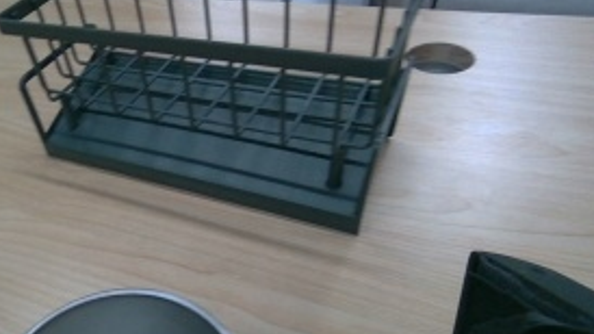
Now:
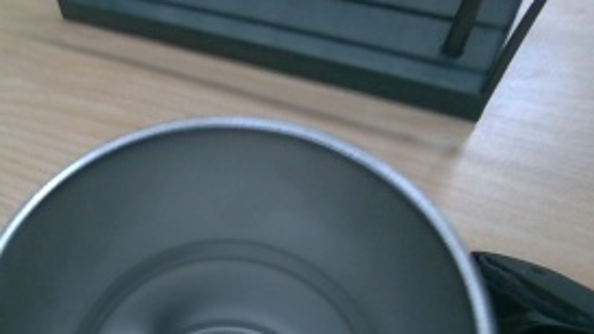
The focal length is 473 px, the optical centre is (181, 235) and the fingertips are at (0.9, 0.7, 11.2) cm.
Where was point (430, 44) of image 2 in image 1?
[318, 178]
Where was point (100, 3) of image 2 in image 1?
[76, 146]
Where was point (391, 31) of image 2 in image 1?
[291, 168]
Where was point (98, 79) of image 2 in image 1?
[74, 208]
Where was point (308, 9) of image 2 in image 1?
[231, 152]
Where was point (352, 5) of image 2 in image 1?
[263, 148]
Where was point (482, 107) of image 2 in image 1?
[357, 225]
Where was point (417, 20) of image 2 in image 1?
[308, 158]
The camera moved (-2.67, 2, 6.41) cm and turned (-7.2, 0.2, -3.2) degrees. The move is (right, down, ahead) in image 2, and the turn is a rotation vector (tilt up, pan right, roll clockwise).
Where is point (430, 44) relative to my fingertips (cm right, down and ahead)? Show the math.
Match in image 1: (318, 178)
Lens distortion: small
Without the rotation = (318, 178) rotated by (7.2, -0.2, 3.2) degrees = (324, 125)
Parallax in x = 324 - 430 = -106 px
Pixels from centre = 324 - 181 = 143 px
Depth = (focal length · move right - pixels from centre · move ahead) / parallax = (473 · (-2.67) - 143 · 6.41) / (-106) = (-1262.91 - 916.63) / (-106) = -2179.54 / (-106) = 20.6 cm
Right of the camera ≈ 11.0 cm
Down from the camera ≈ -8.4 cm
From the fingertips = (right, down, depth) - fingertips = (11.0, -8.4, 20.6) - (0.9, 0.7, 11.2) = (10.1, -9.1, 9.4) cm
Would the fingertips close on that exact spot? no
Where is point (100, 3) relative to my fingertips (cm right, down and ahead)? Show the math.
Match in image 1: (76, 146)
Lens distortion: small
Without the rotation = (76, 146) rotated by (7.2, -0.2, 3.2) degrees = (78, 76)
Parallax in y = 76 - 3 = 73 px
Pixels from centre = 76 - 235 = -159 px
Depth = (focal length · move down - pixels from centre · move ahead) / parallax = (473 · 2 - (-159) · 6.41) / 73 = (946 - (-1019.19)) / 73 = 1965.19 / 73 = 26.9 cm
Right of the camera ≈ -4.6 cm
Down from the camera ≈ -13.4 cm
From the fingertips = (right, down, depth) - fingertips = (-4.6, -13.4, 26.9) - (0.9, 0.7, 11.2) = (-5.5, -14.1, 15.7) cm
Would the fingertips close on that exact spot? no
